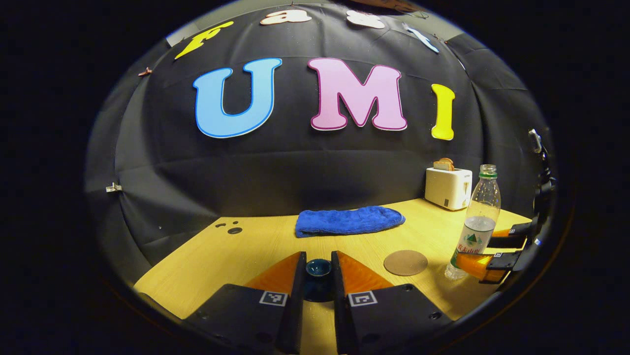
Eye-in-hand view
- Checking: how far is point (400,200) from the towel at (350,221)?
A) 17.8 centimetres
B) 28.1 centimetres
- B
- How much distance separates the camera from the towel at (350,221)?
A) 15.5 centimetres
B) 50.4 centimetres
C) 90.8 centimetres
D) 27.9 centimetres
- B
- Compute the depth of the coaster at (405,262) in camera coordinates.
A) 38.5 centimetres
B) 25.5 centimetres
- B
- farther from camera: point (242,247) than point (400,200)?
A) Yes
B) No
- B
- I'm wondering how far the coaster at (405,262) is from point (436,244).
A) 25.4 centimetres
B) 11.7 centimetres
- B
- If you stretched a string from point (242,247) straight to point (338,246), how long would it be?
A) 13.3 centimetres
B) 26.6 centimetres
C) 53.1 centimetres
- B
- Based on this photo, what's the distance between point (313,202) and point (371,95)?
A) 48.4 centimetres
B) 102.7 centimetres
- A
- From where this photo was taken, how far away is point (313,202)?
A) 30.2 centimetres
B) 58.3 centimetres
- B
